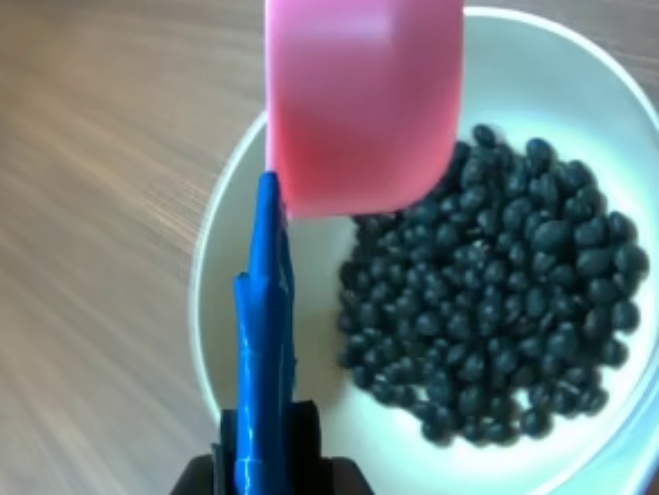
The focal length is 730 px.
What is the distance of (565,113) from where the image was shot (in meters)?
0.252

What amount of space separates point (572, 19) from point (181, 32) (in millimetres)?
283

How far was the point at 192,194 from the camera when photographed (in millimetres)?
451

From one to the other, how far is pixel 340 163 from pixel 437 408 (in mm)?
157

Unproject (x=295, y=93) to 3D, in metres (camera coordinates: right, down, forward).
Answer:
(-0.006, -0.028, 0.130)

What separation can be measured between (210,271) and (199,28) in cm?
27.7

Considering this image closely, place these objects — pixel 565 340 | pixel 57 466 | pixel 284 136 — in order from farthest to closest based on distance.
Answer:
pixel 57 466, pixel 565 340, pixel 284 136

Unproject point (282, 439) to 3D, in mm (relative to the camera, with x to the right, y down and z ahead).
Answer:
(-6, 22, 84)

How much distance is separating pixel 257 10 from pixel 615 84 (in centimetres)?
30.6

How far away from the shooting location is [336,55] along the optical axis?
0.127 m

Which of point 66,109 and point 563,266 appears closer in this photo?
point 563,266

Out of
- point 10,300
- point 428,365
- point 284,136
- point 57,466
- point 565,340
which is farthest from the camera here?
point 10,300

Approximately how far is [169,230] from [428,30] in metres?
0.348

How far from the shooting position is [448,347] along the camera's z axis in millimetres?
271

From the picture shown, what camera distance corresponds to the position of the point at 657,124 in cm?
19.2

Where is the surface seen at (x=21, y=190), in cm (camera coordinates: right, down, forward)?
(-25.1, -4.7, 57.6)

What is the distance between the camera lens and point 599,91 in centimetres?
22.2

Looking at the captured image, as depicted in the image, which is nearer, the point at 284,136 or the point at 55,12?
the point at 284,136

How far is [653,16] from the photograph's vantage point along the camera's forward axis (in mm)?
313

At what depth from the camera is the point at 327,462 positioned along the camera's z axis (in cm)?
9.0

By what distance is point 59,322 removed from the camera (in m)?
0.493

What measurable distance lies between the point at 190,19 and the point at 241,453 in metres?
0.471

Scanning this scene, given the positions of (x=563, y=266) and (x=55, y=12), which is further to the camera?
(x=55, y=12)
